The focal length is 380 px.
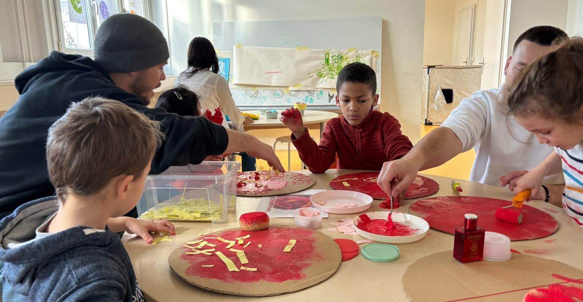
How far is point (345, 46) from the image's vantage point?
5.20 m

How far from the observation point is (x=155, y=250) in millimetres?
1043

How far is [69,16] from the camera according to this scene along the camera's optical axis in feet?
11.4

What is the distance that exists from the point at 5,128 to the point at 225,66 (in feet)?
14.5

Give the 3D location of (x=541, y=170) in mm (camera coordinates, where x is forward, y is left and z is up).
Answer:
(1345, -877, -68)

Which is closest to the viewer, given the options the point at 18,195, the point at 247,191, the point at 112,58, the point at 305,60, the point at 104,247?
the point at 104,247

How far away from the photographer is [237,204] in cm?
143

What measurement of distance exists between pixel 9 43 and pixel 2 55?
119 millimetres

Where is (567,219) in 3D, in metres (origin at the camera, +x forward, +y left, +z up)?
(1.20, -0.86, -0.21)

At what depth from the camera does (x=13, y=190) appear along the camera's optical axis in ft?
3.32

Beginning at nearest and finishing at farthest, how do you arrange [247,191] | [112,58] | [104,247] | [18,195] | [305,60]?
[104,247], [18,195], [112,58], [247,191], [305,60]

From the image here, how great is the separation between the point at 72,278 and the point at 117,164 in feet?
0.71

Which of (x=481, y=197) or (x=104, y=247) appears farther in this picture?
(x=481, y=197)

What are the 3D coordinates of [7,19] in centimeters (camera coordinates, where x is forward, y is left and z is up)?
(259, 192, 89)

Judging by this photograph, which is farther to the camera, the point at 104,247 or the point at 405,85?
the point at 405,85

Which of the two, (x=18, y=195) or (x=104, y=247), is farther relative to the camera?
(x=18, y=195)

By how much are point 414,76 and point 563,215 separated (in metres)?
4.29

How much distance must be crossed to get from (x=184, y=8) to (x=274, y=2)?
1281mm

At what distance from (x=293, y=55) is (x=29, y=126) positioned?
442cm

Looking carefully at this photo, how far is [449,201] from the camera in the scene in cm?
135

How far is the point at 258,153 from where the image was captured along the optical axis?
4.35 feet

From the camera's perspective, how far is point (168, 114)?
114cm

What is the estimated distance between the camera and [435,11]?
939cm
